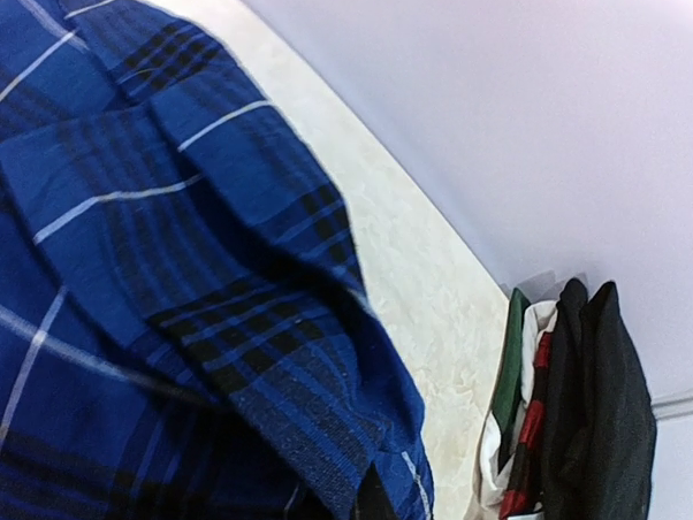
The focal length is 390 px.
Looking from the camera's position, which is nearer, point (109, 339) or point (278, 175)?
point (109, 339)

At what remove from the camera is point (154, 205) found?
13.9 cm

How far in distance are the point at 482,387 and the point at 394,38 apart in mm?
268

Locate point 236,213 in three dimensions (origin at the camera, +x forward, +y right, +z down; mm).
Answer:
(152, -44, -19)

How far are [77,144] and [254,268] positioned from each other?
3.44 inches

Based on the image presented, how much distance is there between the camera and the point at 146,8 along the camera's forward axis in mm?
163

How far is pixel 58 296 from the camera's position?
0.337 ft

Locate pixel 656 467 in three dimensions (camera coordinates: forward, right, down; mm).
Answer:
(372, 432, 287)

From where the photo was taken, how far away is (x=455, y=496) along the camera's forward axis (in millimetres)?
230

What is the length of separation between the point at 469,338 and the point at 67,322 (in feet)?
0.868

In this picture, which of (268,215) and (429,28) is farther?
(429,28)

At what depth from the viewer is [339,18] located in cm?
24.4

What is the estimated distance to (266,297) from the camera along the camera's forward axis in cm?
14.5

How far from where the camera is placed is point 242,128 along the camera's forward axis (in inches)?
6.45

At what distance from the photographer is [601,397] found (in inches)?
8.74

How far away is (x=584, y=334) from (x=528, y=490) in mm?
133

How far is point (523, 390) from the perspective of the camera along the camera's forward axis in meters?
0.289

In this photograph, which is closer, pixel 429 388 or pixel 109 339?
pixel 109 339

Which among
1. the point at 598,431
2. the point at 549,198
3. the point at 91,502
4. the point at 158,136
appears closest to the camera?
the point at 91,502

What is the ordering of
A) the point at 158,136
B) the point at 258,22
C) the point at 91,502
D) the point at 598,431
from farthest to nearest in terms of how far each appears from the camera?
the point at 258,22, the point at 598,431, the point at 158,136, the point at 91,502

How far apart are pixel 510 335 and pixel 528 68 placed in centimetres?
22.4

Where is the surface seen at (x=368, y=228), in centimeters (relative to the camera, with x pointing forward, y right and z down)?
(24.4, 1.4, -2.0)

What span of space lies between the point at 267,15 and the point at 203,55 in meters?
0.112
